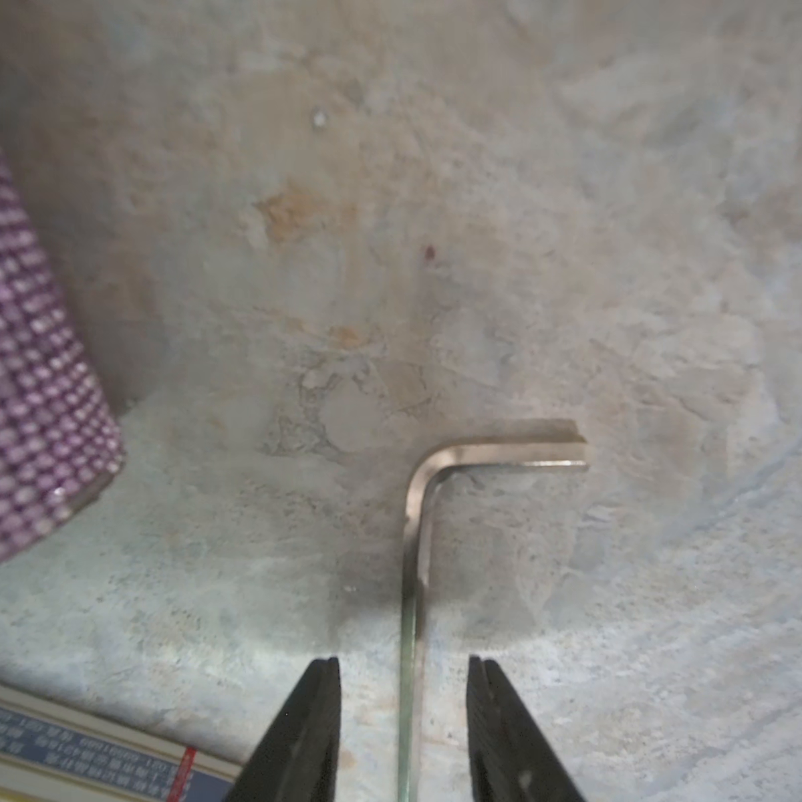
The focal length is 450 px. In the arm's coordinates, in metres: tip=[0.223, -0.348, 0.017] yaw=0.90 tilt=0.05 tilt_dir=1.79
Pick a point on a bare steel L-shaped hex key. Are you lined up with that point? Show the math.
Bare steel L-shaped hex key: pixel (519, 452)
Where the gripper would land: (410, 644)
Offset right in the picture: about 0.019 m
Offset up in the picture: about 0.046 m
Picture right, in the arm's axes = (cos(yaw), sin(yaw)) = (cos(0.90), sin(0.90)) = (0.622, 0.783)
Picture up, in the arm's axes = (-sin(yaw), cos(yaw)) = (-0.783, 0.622)
Move = offset right * picture right + offset up * picture up = 0.019 * (0.622, 0.783) + 0.046 * (-0.783, 0.622) = (-0.024, 0.043) m
Target = tip + move = (0.223, -0.348) + (-0.024, 0.043) = (0.199, -0.305) m
Length of the move = sqrt((-0.024)^2 + 0.043^2) = 0.049 m
Lined up (within 0.02 m)? 0.049 >= 0.02, so no
